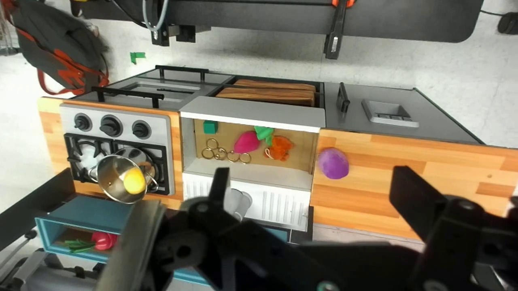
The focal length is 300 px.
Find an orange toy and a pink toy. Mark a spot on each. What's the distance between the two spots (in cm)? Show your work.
Orange toy: pixel (281, 144), depth ~ 74.7 cm
Pink toy: pixel (247, 144), depth ~ 76.1 cm
Difference in the image plane ~ 8.6 cm
Depth difference = 76.1 - 74.7 = 1.4 cm
Straight-line distance = sqrt(difference in the image plane**2 + depth difference**2) = sqrt(8.6**2 + 1.4**2) = 8.7 cm
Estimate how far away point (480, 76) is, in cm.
105.6
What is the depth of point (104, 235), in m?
0.73
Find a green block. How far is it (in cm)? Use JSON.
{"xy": [209, 124], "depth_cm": 77.6}
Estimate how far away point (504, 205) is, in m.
0.62
